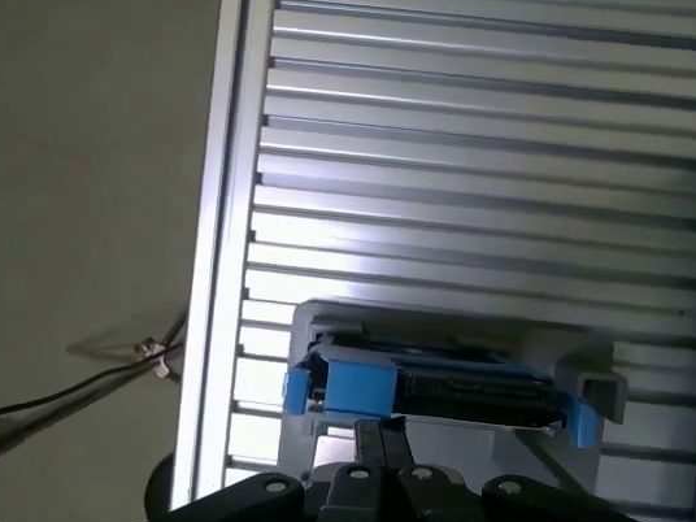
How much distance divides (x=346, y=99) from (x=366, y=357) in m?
0.210

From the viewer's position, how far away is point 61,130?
3.873 feet

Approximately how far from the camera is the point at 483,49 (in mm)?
350

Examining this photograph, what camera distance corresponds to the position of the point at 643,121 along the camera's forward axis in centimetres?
34.6

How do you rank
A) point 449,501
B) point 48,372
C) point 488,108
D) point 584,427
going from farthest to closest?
point 48,372 → point 488,108 → point 584,427 → point 449,501

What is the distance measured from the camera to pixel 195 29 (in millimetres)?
1190

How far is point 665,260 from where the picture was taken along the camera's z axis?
1.130 ft

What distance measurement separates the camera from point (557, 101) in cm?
34.8

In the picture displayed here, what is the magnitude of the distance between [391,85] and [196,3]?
1040 millimetres

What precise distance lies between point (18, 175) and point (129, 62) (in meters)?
0.370

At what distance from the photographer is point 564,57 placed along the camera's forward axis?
34.8cm

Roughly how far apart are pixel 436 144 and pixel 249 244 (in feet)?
0.477

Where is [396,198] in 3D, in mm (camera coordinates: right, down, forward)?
(33, -43, 350)

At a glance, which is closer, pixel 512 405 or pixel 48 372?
pixel 512 405

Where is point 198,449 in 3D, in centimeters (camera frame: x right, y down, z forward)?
(-10.6, 13.4, 35.2)

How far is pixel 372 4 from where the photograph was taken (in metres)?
0.353

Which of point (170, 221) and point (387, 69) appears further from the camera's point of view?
point (170, 221)

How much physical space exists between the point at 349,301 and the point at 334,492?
0.831 feet

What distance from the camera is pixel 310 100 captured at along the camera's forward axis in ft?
1.158

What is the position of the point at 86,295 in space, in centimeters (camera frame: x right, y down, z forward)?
(-61.2, 8.1, 117.2)

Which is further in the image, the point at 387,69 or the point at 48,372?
the point at 48,372

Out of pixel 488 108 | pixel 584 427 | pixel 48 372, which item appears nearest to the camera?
pixel 584 427

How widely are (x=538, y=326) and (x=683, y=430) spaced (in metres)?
0.123
